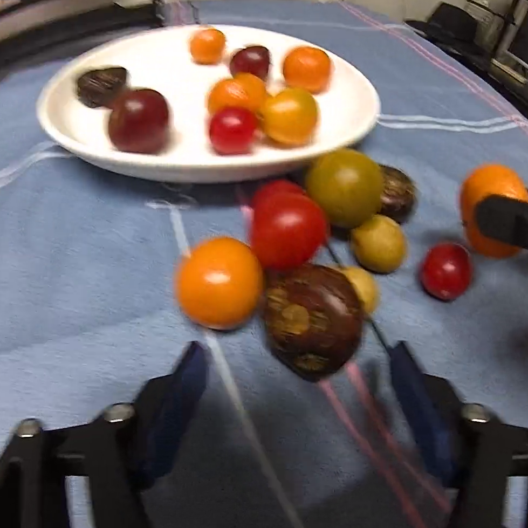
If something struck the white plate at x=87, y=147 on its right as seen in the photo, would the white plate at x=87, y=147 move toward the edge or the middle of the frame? the edge
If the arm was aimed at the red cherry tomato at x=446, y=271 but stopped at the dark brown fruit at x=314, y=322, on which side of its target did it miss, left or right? left
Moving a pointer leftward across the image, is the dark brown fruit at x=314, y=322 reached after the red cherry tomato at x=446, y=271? yes
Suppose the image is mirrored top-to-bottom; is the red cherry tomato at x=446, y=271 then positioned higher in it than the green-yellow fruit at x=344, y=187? yes
